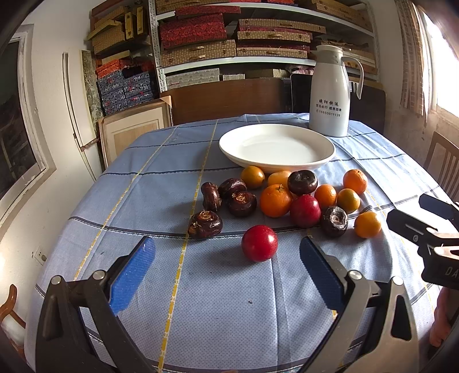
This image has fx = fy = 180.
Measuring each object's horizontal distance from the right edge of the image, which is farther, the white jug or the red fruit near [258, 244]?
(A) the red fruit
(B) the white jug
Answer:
A
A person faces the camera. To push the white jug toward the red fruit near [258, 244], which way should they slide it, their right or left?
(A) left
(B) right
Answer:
B
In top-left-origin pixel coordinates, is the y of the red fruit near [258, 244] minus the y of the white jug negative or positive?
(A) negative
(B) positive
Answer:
B
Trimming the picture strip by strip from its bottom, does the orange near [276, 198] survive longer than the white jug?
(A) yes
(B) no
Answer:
B
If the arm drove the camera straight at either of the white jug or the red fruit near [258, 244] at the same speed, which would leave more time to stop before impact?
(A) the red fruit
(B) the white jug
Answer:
B
